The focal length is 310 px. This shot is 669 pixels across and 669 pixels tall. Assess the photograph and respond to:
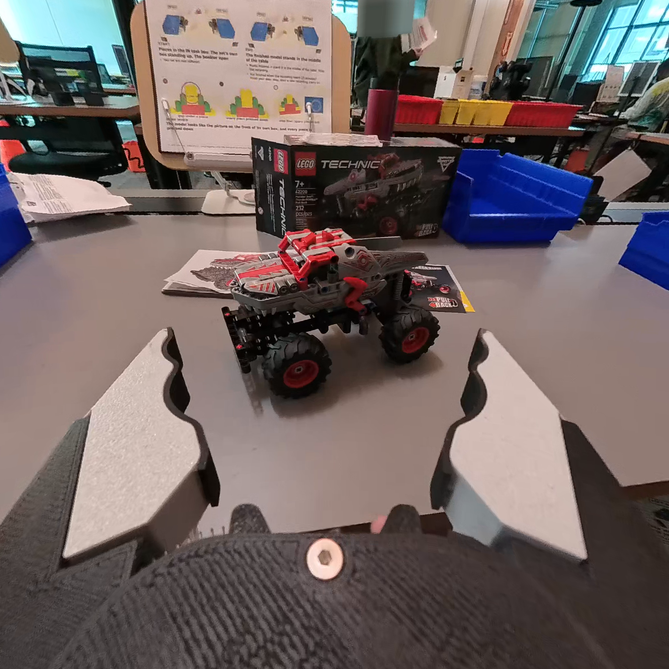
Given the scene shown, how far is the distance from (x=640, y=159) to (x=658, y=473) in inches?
138.94

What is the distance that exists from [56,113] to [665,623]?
6.943 feet

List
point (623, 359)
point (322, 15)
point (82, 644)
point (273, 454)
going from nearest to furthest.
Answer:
1. point (82, 644)
2. point (273, 454)
3. point (623, 359)
4. point (322, 15)

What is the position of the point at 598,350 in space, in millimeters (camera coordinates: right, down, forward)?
(284, 18, 341)

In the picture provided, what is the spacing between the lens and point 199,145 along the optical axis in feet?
1.68

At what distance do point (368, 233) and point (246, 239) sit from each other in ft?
0.68

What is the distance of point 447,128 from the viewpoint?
1.70m

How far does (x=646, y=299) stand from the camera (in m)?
0.43

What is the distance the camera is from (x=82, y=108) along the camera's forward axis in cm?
137.5

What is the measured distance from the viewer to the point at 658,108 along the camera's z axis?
351.2cm

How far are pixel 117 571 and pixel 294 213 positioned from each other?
49.2 centimetres

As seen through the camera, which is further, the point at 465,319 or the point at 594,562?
the point at 465,319

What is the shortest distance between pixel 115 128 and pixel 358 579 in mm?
2307

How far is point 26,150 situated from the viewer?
76.17 inches

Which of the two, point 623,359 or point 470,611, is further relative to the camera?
point 623,359

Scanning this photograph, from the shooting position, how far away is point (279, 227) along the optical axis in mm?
517

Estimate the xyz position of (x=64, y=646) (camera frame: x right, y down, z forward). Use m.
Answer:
(-0.039, 0.045, 0.041)

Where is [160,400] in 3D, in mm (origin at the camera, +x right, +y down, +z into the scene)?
(-49, 19, 83)

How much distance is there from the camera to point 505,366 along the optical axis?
3.99 inches

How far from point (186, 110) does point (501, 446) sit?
646mm

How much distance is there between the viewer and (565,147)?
409.0cm

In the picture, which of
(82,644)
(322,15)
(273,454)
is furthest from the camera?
(322,15)
